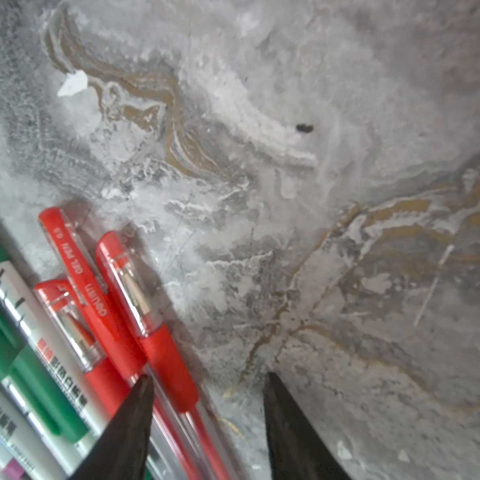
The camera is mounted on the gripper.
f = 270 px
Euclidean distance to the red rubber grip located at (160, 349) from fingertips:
1 inch.
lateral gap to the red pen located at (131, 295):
1 inch to the left.
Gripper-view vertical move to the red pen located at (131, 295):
Up.
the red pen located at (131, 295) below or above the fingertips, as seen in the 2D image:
Above.
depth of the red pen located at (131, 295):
4 inches.
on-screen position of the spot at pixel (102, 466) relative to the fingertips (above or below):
Below.
